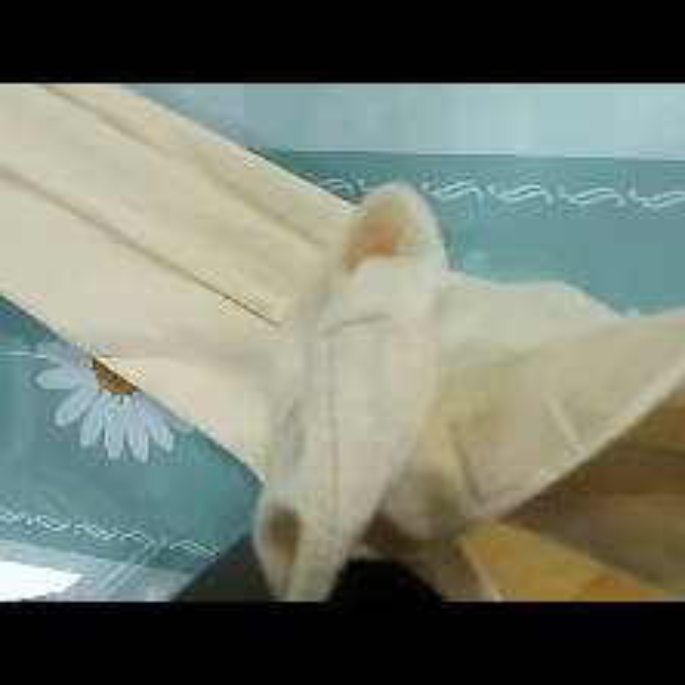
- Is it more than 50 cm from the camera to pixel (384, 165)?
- No.
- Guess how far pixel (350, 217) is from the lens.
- That's 39.9 cm.
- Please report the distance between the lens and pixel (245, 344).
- It's roughly 40.2 cm from the lens.
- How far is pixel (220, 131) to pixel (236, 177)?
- Roughly 3.6 cm.
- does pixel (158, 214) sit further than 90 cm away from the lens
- No.
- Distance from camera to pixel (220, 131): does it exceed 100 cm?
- No.
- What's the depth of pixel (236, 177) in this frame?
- Its depth is about 39.8 cm.
